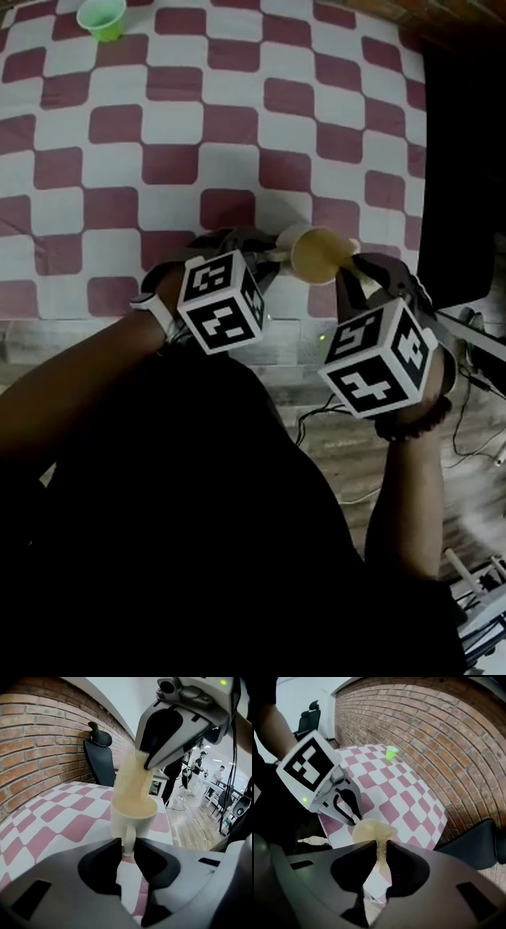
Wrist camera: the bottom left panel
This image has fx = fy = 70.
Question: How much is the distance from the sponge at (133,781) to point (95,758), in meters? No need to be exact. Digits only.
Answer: 0.49

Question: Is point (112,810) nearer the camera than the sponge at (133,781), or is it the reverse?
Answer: sponge at (133,781)

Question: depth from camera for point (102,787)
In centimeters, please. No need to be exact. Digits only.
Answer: 40

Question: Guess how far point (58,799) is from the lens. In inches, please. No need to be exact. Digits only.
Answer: 10

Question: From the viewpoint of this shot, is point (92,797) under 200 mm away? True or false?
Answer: False

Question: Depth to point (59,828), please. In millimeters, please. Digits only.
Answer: 156

